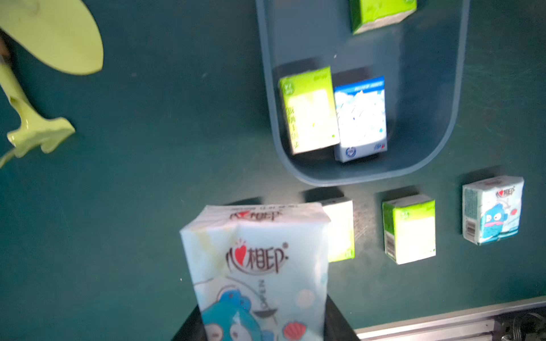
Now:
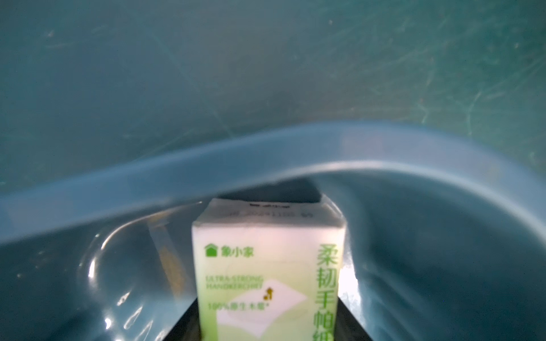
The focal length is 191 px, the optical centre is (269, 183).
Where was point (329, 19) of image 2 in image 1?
out of view
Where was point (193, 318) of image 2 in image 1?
on the gripper
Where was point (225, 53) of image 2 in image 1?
out of view
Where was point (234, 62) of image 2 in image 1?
out of view
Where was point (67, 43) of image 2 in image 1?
out of view
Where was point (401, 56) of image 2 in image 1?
out of view
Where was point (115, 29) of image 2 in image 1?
out of view
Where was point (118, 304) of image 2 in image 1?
out of view
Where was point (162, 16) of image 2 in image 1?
out of view
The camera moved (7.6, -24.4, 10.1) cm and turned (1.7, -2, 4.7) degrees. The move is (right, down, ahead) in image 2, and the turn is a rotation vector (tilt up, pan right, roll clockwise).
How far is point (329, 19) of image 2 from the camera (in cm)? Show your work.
Match in image 1: out of view, so can't triangulate
Estimated depth: about 7.7 cm
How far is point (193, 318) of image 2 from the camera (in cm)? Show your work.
Match in image 1: it moves with the camera, so can't triangulate
Estimated depth: about 7.3 cm
